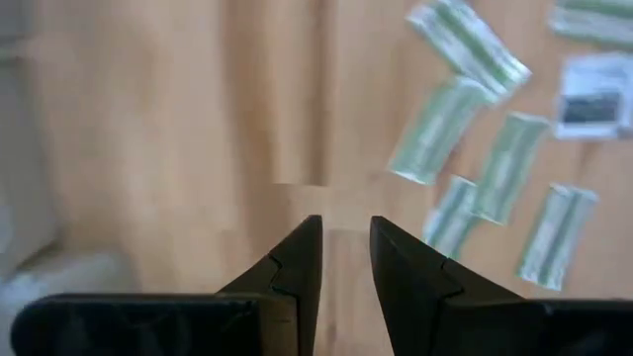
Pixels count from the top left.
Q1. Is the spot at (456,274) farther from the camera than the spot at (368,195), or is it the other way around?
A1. spot at (368,195)

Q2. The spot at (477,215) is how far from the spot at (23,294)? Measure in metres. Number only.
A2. 0.39

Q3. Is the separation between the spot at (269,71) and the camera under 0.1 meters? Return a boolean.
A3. False

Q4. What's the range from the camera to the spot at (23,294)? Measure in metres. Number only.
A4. 0.27

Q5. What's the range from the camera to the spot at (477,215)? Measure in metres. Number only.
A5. 0.26

